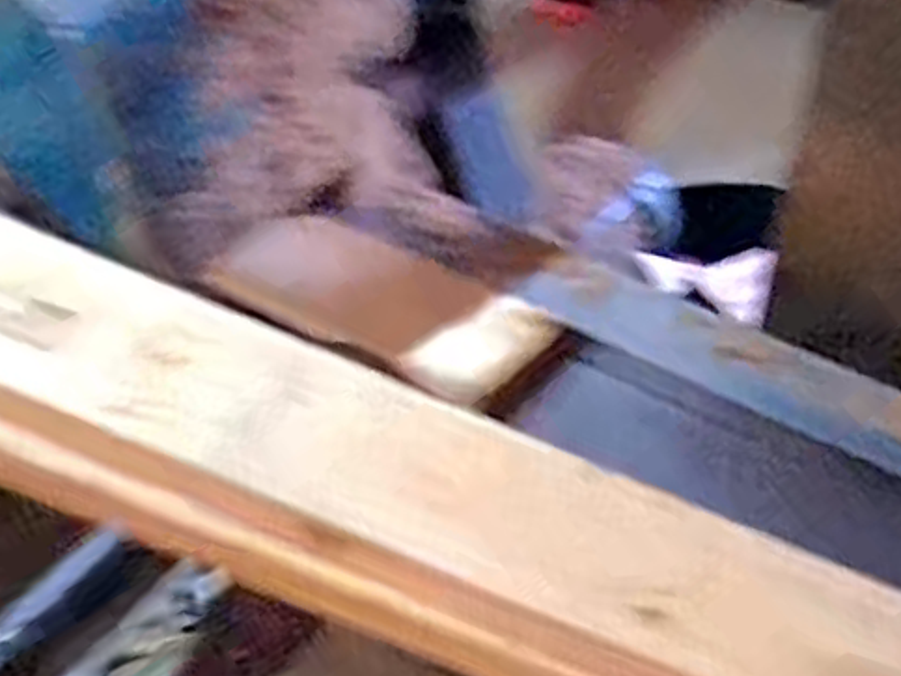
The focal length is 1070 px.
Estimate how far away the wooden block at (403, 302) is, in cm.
62.1
